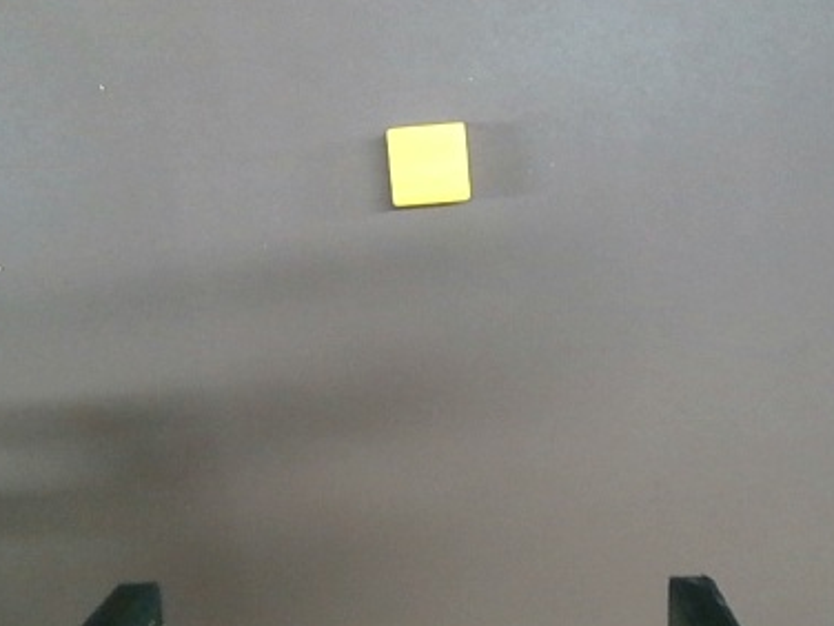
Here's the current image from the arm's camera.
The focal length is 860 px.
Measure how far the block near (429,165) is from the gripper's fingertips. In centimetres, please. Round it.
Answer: 41 cm
